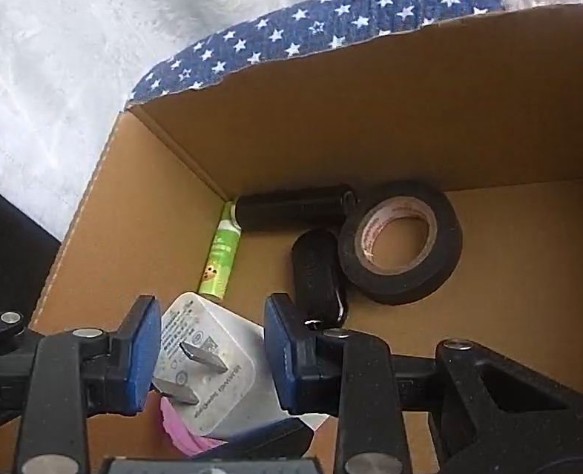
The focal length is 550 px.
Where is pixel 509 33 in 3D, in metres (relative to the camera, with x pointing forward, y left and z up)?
(0.192, -0.086, 0.075)

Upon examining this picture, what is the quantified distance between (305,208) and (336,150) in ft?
0.142

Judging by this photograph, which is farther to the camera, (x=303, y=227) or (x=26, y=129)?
(x=26, y=129)

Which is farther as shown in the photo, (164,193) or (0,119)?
(0,119)

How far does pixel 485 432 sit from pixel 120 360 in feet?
0.209

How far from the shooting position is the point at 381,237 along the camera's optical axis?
294 millimetres

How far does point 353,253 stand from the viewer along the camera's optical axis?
28.9cm

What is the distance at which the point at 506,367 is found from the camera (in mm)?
86

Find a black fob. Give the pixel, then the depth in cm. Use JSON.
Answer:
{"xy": [317, 271], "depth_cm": 29.7}

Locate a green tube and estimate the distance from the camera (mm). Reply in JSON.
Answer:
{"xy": [219, 257], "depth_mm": 335}

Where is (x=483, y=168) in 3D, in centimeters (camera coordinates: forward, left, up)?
(27.0, -9.8, 3.2)

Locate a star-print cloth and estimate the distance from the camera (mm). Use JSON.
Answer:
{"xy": [337, 19], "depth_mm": 409}

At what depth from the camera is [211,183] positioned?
343 millimetres

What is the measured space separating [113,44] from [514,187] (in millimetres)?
394

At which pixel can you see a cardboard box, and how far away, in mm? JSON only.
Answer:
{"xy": [552, 86], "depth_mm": 209}

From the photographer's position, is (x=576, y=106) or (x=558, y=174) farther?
(x=558, y=174)

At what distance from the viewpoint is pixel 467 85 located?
8.78 inches

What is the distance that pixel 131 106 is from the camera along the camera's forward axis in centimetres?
29.1

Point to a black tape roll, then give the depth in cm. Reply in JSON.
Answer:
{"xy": [404, 242], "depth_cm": 28.5}

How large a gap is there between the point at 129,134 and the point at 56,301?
3.95 inches

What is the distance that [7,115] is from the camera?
390mm

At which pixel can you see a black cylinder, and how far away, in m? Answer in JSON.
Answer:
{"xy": [292, 209], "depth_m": 0.320}

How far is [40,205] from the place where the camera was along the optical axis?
418mm
